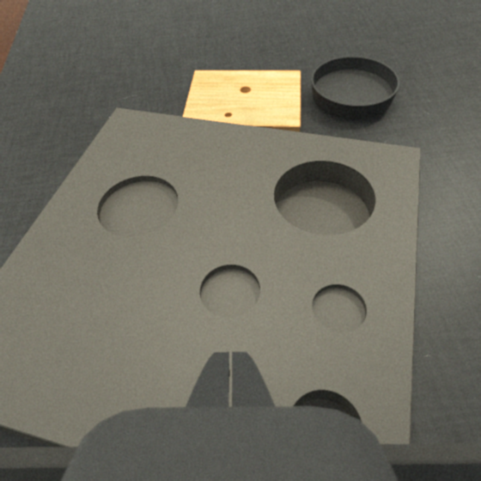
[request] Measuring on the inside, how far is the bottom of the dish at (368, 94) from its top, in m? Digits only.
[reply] 0.01
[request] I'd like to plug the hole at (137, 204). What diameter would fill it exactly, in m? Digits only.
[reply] 0.05
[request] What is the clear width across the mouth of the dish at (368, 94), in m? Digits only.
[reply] 0.06
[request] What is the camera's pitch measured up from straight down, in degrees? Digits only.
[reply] 37
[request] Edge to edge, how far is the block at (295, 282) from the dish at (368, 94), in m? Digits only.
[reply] 0.05
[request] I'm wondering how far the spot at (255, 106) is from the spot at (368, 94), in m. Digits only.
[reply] 0.09
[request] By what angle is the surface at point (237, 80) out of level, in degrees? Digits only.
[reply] 0
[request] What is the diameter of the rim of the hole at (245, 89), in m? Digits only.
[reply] 0.01
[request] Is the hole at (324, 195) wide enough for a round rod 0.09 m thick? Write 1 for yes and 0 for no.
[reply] 0
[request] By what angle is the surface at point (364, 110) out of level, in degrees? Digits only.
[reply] 83
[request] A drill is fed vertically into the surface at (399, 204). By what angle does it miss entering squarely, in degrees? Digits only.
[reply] 0
